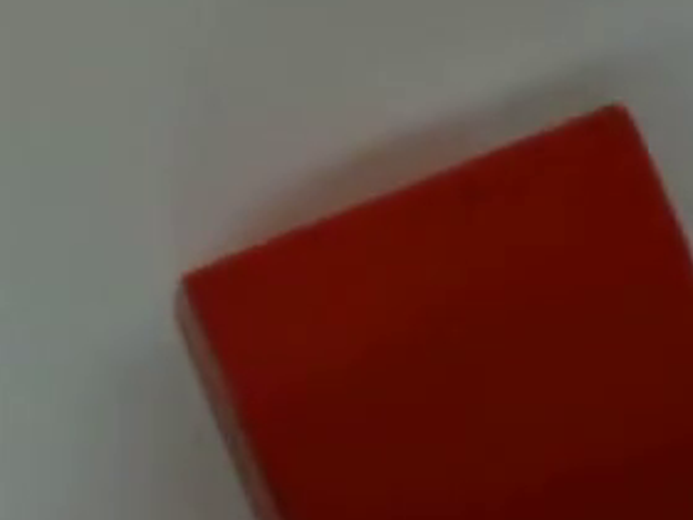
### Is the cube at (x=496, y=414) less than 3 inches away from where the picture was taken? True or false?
false

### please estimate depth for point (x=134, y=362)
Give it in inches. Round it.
around 8 inches

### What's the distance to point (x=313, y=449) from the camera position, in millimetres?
around 145 millimetres

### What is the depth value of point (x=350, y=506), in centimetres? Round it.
around 14 centimetres

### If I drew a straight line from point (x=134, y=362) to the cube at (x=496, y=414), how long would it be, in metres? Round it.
around 0.06 metres

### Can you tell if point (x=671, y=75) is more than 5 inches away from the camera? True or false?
true

